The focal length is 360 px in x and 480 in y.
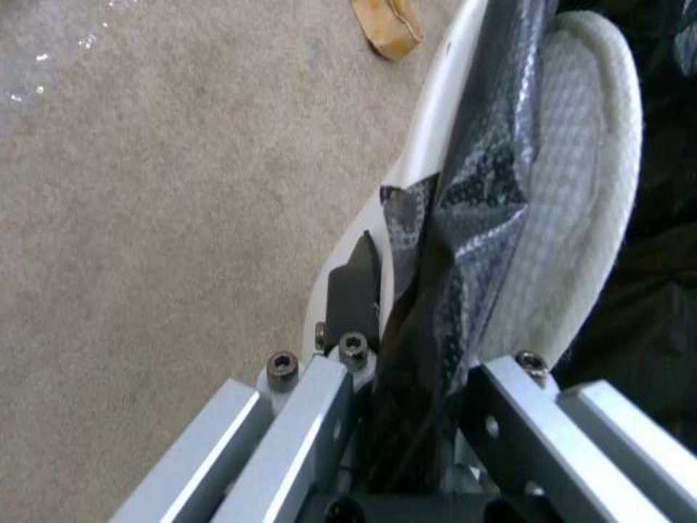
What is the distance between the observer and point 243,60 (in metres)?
0.56

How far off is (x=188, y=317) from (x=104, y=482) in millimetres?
137

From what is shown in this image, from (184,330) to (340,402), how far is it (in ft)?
1.18

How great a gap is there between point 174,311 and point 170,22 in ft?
1.05

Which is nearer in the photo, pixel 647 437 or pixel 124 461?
pixel 647 437

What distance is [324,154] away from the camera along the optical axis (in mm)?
595

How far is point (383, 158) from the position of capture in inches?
26.67

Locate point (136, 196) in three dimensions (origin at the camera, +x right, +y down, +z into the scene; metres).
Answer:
(-0.244, -0.054, 0.408)

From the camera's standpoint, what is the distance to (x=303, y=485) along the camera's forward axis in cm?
6.8

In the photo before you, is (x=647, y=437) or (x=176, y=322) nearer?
(x=647, y=437)

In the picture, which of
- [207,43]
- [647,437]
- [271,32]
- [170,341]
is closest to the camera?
[647,437]

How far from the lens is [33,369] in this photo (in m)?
0.31

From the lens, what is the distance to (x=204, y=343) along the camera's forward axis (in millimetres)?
400

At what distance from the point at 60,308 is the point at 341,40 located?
591mm

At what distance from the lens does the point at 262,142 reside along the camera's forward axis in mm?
531

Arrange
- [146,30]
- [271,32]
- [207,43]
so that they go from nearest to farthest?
[146,30], [207,43], [271,32]

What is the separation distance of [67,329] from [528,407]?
403 mm

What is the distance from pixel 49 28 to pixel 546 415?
1.831ft

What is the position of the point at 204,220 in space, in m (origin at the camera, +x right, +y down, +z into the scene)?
(-0.180, -0.036, 0.445)

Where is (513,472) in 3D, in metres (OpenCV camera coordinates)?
(0.037, 0.036, 0.079)

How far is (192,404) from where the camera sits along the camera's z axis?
1.224 feet

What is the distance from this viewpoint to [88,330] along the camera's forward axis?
1.131 ft

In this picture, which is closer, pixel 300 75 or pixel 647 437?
pixel 647 437
